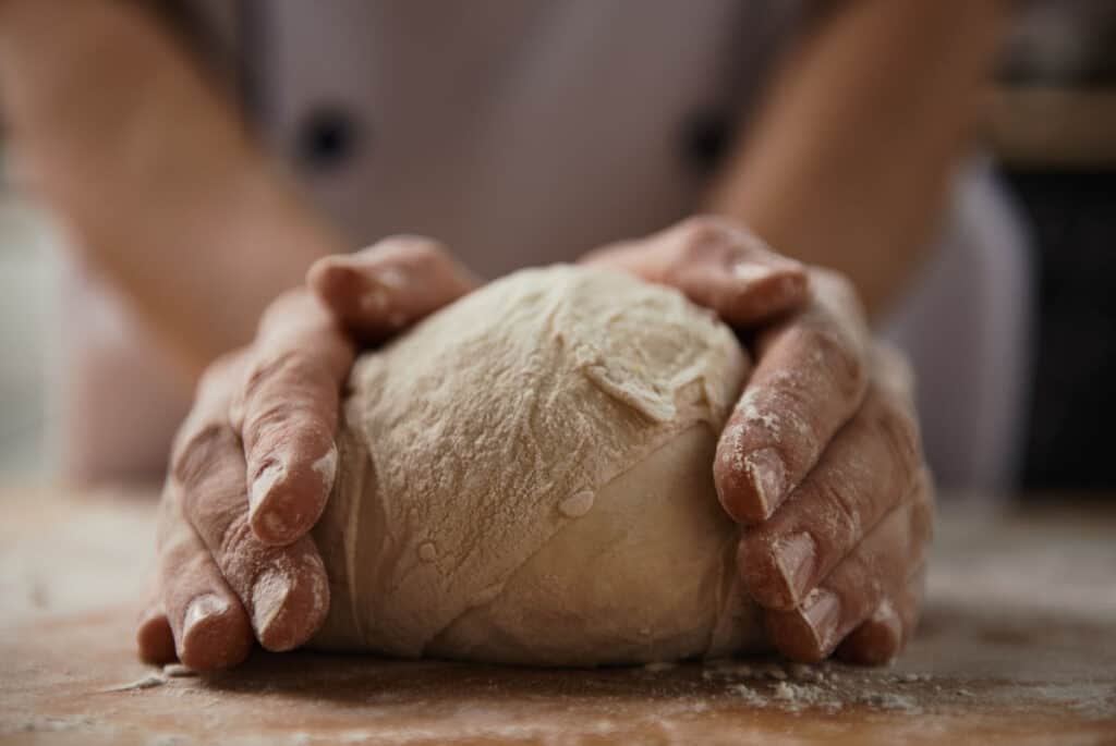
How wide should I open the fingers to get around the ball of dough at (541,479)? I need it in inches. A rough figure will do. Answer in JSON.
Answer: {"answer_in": 7}
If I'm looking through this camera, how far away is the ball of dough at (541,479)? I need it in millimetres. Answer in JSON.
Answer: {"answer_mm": 675}
